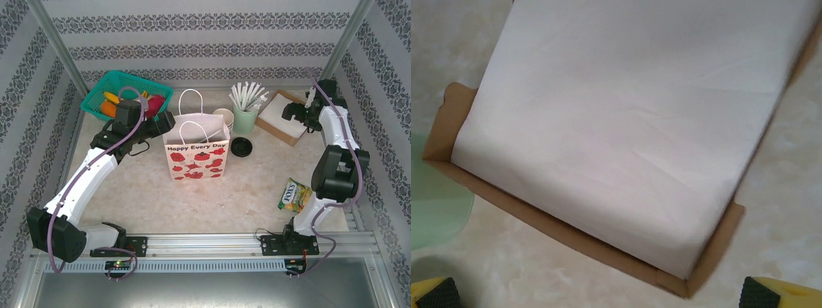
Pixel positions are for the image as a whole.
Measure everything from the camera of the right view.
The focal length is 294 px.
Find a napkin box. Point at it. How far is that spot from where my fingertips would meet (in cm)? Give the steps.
Where the fingertips would meet: pixel (600, 292), depth: about 9.3 cm
Napkin box: pixel (635, 126), depth: about 20.2 cm
Ahead = object depth - fingertip depth = 20.2 - 9.3 = 10.9 cm
Right of the fingertips: about 2.5 cm
Down from the fingertips: about -7.3 cm
Distance = sqrt(ahead^2 + right^2 + down^2) = sqrt(10.9^2 + 2.5^2 + (-7.3)^2) = 13.4 cm
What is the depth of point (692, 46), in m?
0.19
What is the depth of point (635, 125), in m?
0.20
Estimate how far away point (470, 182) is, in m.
0.21
